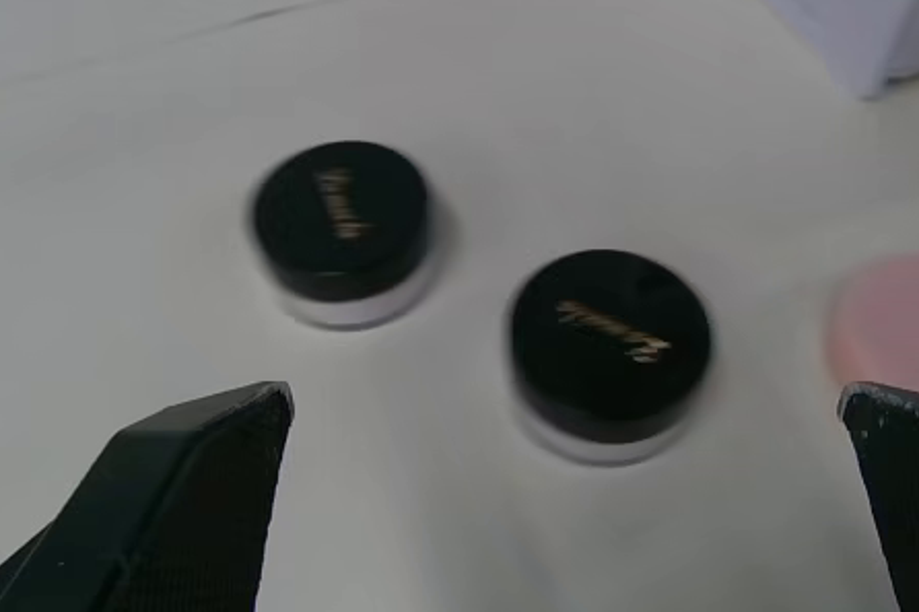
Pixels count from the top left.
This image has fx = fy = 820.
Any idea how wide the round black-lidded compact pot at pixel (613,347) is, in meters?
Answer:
~0.048 meters
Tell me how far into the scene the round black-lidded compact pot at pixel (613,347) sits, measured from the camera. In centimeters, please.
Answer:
~19.6 centimeters
